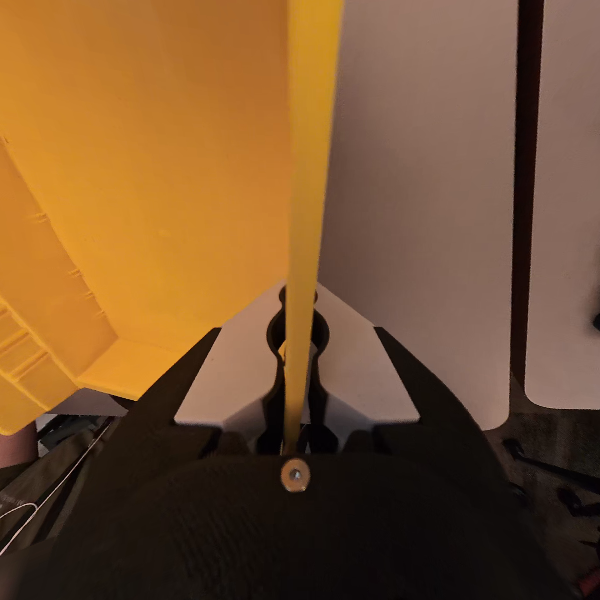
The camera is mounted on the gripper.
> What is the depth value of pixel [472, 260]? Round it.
17 centimetres
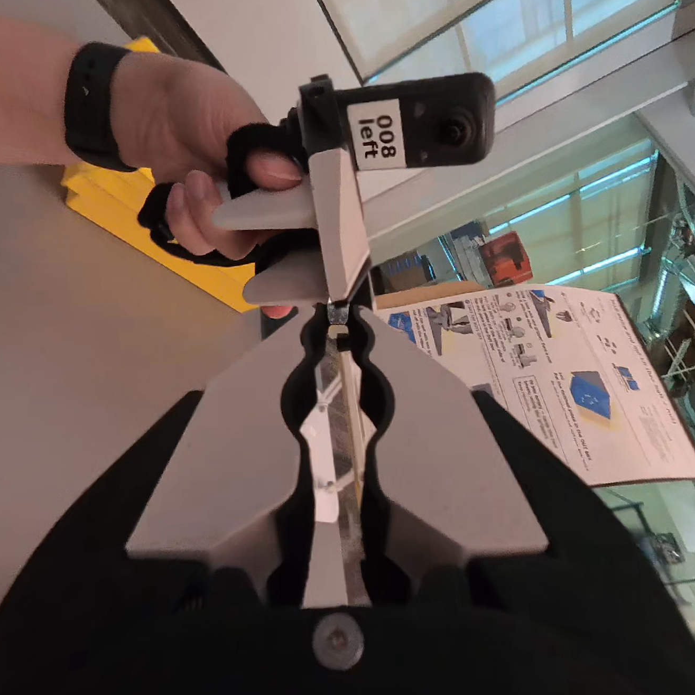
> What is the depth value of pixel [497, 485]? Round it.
7 centimetres
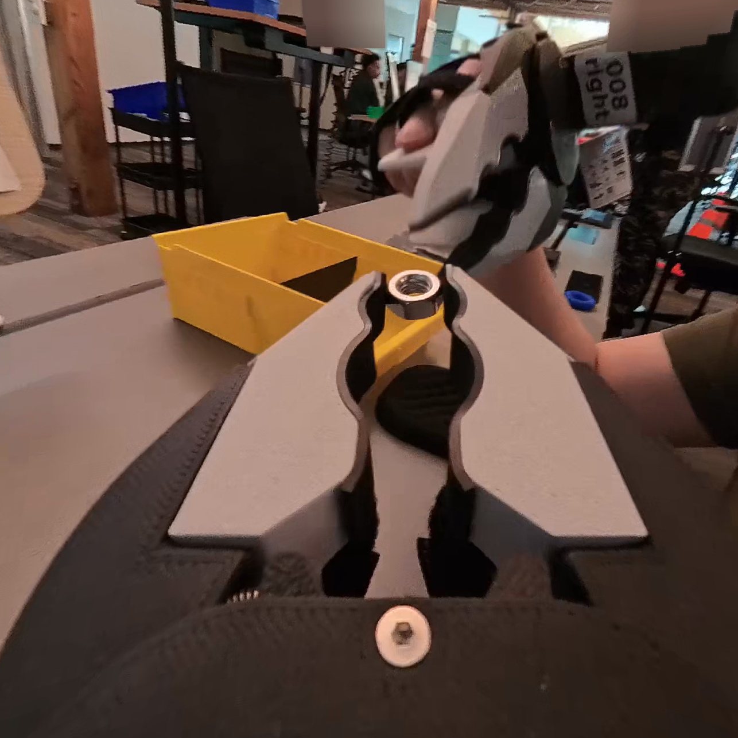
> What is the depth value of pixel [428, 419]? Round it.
44 centimetres
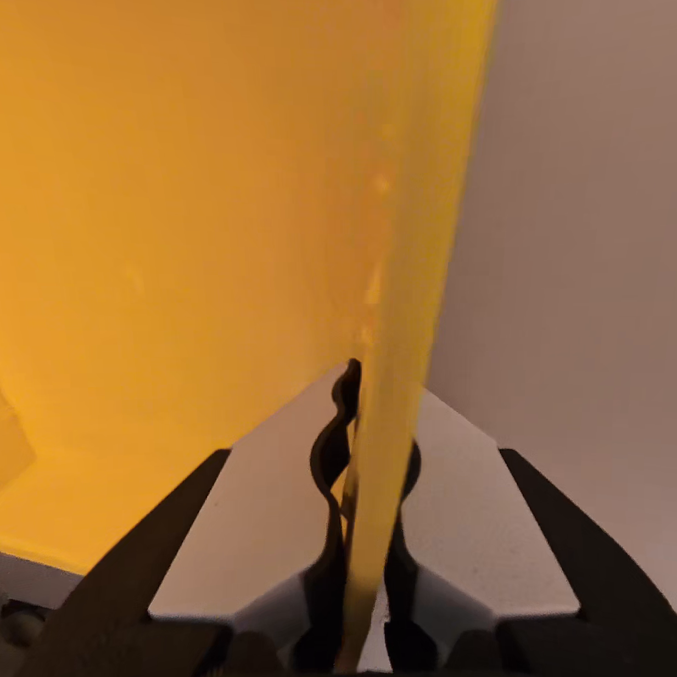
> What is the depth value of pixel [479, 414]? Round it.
19 centimetres
